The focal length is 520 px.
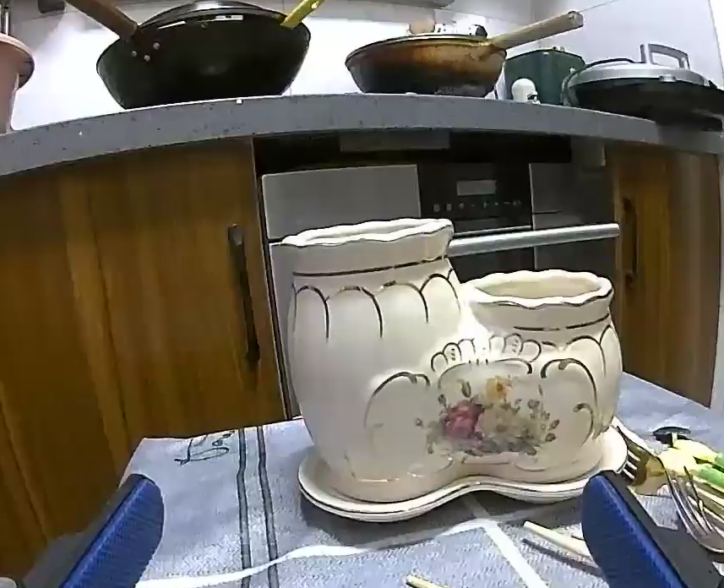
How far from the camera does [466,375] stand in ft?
0.768

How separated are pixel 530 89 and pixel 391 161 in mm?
719

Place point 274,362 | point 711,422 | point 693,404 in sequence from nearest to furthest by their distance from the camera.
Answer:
point 711,422
point 693,404
point 274,362

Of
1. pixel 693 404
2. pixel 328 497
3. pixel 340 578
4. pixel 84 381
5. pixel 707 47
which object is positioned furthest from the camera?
pixel 707 47

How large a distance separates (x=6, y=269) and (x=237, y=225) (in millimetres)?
260

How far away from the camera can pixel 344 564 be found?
0.748 feet

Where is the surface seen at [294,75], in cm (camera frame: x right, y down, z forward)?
(-11.4, -37.3, 82.8)

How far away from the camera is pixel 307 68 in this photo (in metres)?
1.144

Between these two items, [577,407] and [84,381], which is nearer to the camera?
[577,407]

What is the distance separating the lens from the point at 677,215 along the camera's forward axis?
2.963 feet

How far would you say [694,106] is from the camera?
0.779 m

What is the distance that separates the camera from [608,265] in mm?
817

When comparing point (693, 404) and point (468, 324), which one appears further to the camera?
point (693, 404)

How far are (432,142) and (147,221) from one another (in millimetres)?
377

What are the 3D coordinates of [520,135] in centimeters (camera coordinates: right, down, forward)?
(24.5, -25.0, 75.9)

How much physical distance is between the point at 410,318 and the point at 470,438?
0.070 m

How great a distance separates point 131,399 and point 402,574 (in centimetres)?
41.1

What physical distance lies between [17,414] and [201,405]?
218mm

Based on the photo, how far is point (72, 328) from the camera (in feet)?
1.611

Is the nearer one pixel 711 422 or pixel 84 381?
pixel 711 422

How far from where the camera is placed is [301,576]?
0.715 feet

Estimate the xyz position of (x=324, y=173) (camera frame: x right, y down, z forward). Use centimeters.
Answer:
(-4.3, -14.0, 59.3)

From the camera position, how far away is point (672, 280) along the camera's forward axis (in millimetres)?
912
